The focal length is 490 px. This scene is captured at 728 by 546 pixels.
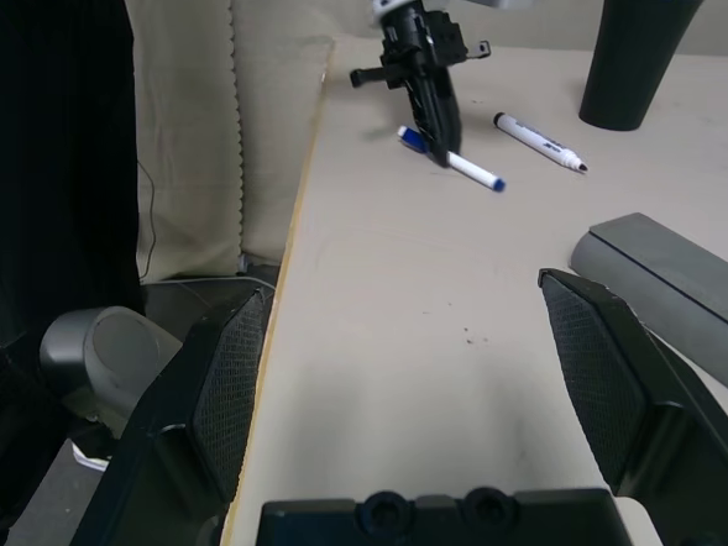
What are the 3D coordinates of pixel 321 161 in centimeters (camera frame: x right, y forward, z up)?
(-3.2, 37.3, 8.6)

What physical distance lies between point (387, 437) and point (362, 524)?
0.140 m

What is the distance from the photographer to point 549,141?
39.5 centimetres

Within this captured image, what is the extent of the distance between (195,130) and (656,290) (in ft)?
3.223

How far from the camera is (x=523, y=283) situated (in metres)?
0.272

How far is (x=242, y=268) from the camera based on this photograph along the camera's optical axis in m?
1.247

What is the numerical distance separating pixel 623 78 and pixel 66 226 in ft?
1.758

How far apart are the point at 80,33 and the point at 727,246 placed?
53.4 cm

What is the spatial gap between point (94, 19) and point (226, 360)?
472 millimetres

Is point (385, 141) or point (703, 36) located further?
point (703, 36)

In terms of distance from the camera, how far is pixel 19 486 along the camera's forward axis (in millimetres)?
363

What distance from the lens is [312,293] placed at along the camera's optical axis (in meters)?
0.257

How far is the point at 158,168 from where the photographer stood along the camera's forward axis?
41.75 inches

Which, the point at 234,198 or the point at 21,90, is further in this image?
the point at 234,198

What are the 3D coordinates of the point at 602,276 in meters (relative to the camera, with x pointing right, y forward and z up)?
(0.128, 0.260, -0.002)

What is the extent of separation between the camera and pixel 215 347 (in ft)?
0.317

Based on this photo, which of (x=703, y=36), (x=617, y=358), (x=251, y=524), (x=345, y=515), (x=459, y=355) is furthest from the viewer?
(x=703, y=36)

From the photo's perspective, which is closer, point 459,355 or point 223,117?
point 459,355

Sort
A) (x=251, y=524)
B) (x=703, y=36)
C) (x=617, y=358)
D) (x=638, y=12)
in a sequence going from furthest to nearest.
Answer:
(x=703, y=36) → (x=638, y=12) → (x=251, y=524) → (x=617, y=358)

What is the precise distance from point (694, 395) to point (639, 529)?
128 millimetres

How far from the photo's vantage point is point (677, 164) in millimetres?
397

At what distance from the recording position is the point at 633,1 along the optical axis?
0.377 metres

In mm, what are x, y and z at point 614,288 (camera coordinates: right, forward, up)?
(132, 255, -8)
